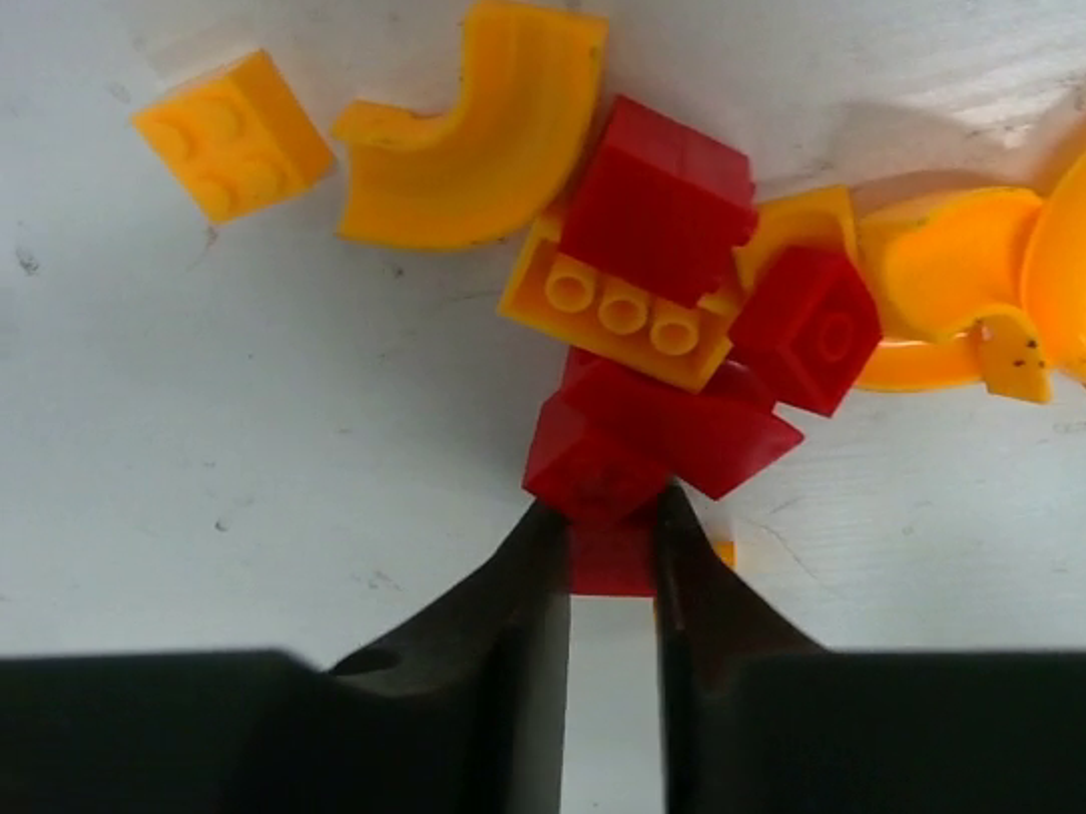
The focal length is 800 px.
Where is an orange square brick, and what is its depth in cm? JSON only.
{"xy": [233, 133], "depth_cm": 9.6}
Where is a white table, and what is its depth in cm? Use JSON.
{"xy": [201, 438], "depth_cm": 14.7}
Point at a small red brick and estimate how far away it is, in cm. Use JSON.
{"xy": [610, 562], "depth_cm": 13.5}
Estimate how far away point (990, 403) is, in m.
0.131
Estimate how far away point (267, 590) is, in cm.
17.9
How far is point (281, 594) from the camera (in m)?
0.180
